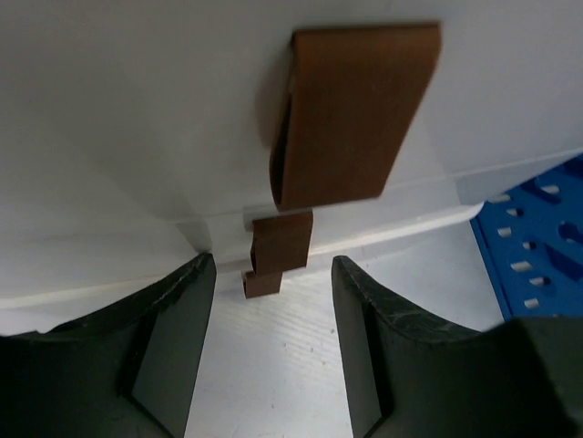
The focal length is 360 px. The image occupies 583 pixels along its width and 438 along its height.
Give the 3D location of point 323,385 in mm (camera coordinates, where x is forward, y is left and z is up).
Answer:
(233, -26, -107)

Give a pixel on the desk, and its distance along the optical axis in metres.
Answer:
[264,365], 0.232 metres

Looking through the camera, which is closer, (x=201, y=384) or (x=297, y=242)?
(x=297, y=242)

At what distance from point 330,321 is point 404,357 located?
193mm

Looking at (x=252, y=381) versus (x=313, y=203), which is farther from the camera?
(x=252, y=381)

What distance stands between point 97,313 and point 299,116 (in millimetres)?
66

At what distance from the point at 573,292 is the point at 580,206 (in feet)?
0.17

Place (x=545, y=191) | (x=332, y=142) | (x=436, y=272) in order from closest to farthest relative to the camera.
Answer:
(x=332, y=142) → (x=545, y=191) → (x=436, y=272)

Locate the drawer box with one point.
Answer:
(136, 136)

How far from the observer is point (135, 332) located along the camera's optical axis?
0.07 meters

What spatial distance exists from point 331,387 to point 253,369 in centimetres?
5.2

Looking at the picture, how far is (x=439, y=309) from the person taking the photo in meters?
0.26

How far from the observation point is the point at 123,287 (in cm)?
15.0

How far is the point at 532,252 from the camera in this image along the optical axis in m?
0.24

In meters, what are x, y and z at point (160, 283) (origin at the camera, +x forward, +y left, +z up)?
(0.107, 0.037, -0.018)

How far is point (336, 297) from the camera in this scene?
5.45 inches

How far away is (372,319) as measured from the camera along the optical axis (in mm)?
83

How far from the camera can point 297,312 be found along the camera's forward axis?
24.5 cm

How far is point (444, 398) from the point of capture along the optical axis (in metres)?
0.05
